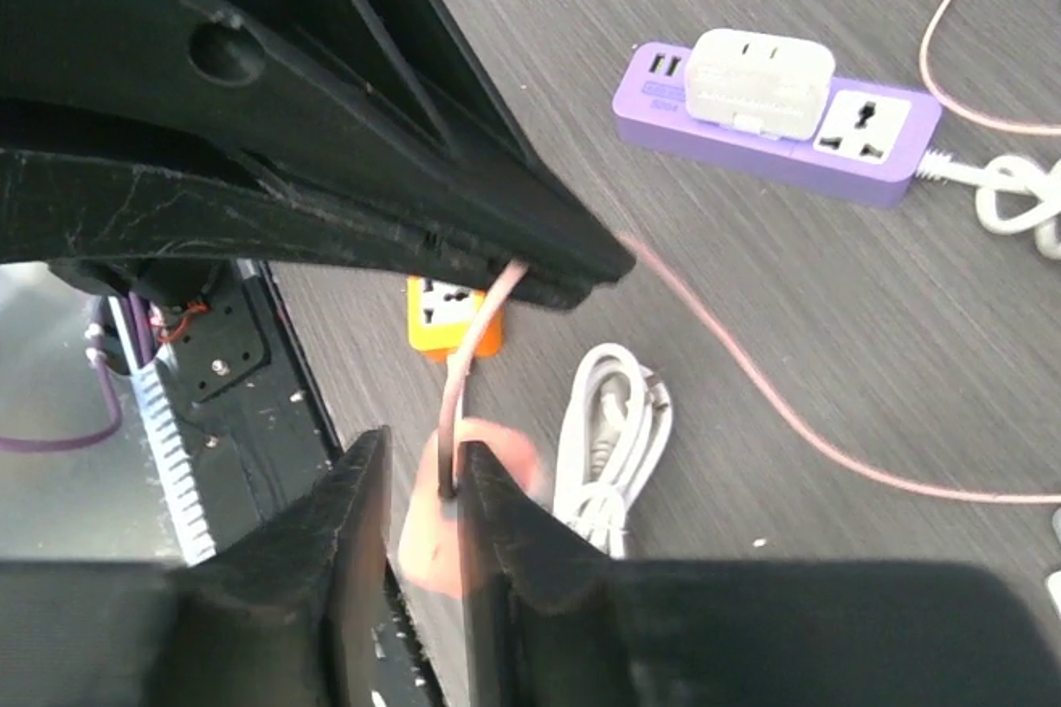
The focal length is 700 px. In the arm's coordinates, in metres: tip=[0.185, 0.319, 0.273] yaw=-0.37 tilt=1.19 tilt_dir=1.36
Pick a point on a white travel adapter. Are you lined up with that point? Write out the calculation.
White travel adapter: pixel (755, 76)
Going straight down, the gripper lands at: (604, 523)
Error right in the picture ≈ 0.095 m
Error up in the picture ≈ 0.197 m
Picture right, in the arm's axes = (cos(yaw), sin(yaw)) = (cos(-0.37), sin(-0.37)) = (0.932, -0.362)
Picture up, in the arm's axes = (-sin(yaw), cos(yaw)) = (0.362, 0.932)
Move = error right × picture right + error up × picture up = 0.095 × (0.932, -0.362) + 0.197 × (0.362, 0.932) = (0.160, 0.149) m
New position = tip + move = (0.185, 0.319) + (0.160, 0.149) = (0.345, 0.468) m
Distance to move = √(0.160² + 0.149²) = 0.219 m
Lined up (within 0.02 m)? 0.219 ≥ 0.02, so no
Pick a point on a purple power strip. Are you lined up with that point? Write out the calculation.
Purple power strip: pixel (855, 161)
Going straight down, the gripper lands at: (604, 523)
Error right in the picture ≈ 0.140 m
Error up in the picture ≈ 0.171 m
Picture right, in the arm's axes = (cos(yaw), sin(yaw)) = (cos(-0.37), sin(-0.37)) = (0.932, -0.362)
Picture up, in the arm's axes = (-sin(yaw), cos(yaw)) = (0.362, 0.932)
Move = error right × picture right + error up × picture up = 0.140 × (0.932, -0.362) + 0.171 × (0.362, 0.932) = (0.192, 0.109) m
New position = tip + move = (0.185, 0.319) + (0.192, 0.109) = (0.377, 0.428) m
Distance to move = √(0.192² + 0.109²) = 0.221 m
Lined up (within 0.02 m)? 0.221 ≥ 0.02, so no
